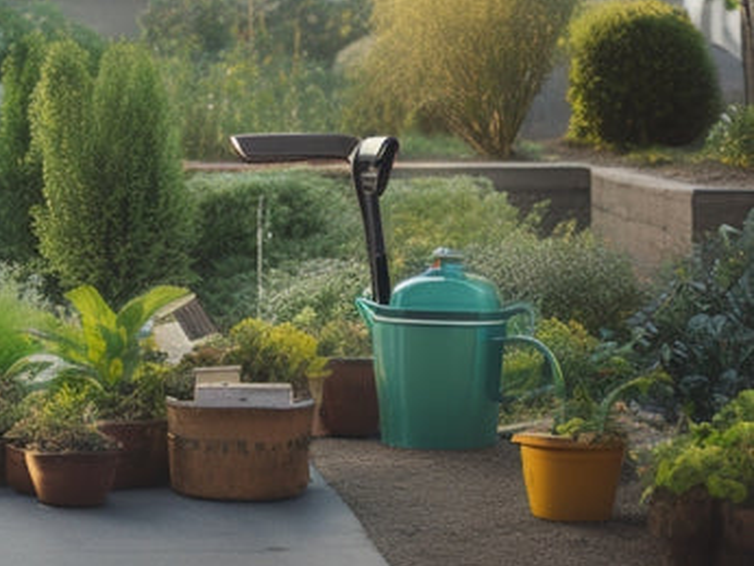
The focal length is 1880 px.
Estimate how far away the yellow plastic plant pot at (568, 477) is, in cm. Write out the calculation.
Edges: (513, 442), (625, 442)
Real size ~ 28.6 cm
Apparent size = 625 - 513 = 112 px
Distance = focal length * real size / apparent size = 1880 * 28.6 / 112 = 480.1 cm
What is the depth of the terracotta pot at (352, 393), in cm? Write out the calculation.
Edges: (348, 357), (348, 438)
Real size ~ 26.4 cm
Apparent size = 438 - 357 = 81 px
Distance = focal length * real size / apparent size = 1880 * 26.4 / 81 = 612.7 cm
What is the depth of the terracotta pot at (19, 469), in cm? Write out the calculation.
Edges: (10, 442), (22, 494)
Real size ~ 14.7 cm
Apparent size = sqrt((22 - 10)**2 + (494 - 442)**2) = 53 px
Distance = focal length * real size / apparent size = 1880 * 14.7 / 53 = 521.4 cm
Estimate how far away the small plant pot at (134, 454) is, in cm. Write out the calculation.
Edges: (135, 419), (135, 489)
Real size ~ 19.7 cm
Apparent size = 489 - 419 = 70 px
Distance = focal length * real size / apparent size = 1880 * 19.7 / 70 = 529.1 cm
